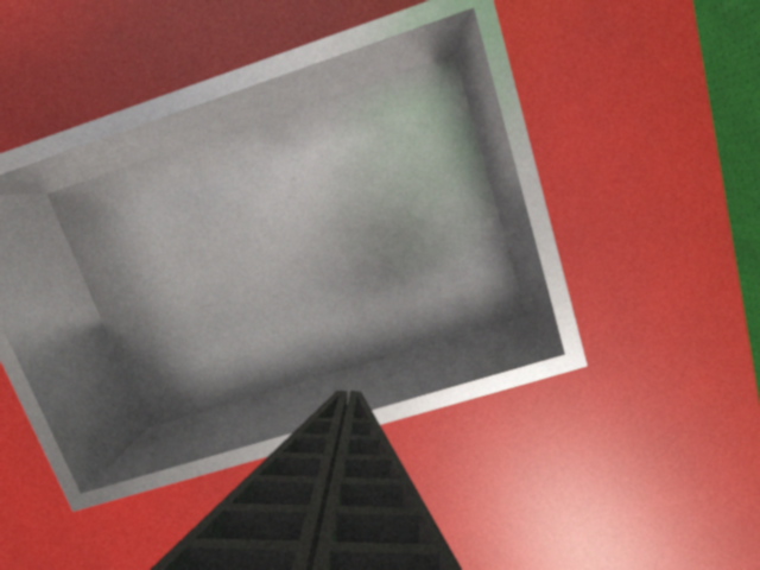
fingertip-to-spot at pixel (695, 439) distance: 0.256 m
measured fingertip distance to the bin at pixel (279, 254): 0.150 m
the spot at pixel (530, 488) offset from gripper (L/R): Right 0.102 m
